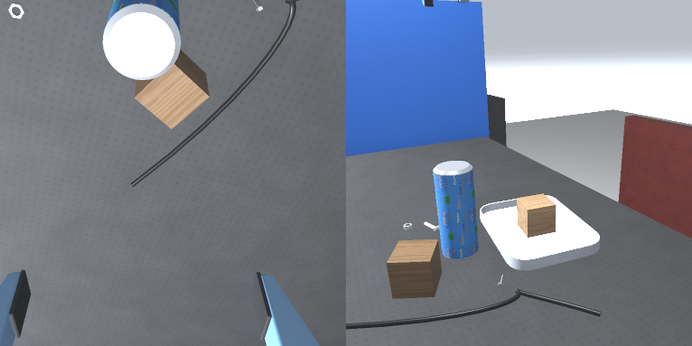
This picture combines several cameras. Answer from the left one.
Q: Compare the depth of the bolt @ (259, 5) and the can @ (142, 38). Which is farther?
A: bolt
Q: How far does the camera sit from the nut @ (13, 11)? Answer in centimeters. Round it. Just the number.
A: 40
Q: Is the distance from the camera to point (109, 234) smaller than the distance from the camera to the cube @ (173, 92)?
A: no
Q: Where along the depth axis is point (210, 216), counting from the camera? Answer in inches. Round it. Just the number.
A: 22
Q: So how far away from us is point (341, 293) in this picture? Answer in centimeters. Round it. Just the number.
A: 67
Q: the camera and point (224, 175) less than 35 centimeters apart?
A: no
